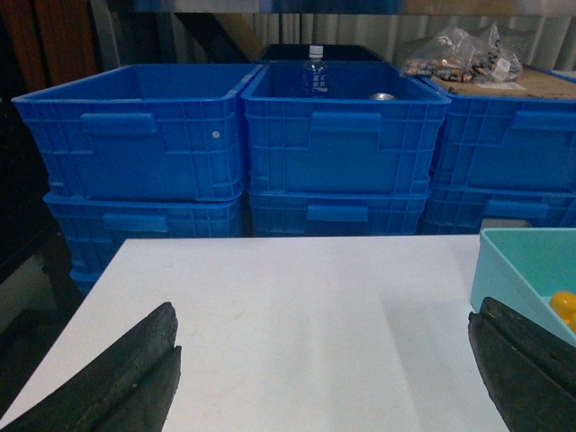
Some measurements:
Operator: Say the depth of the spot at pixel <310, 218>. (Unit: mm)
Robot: 626
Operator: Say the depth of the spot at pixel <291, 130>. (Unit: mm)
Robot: 564
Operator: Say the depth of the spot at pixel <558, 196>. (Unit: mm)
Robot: 639
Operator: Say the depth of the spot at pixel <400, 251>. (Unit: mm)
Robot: 563
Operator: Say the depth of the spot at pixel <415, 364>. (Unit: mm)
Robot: 383
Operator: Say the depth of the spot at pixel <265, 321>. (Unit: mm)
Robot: 437
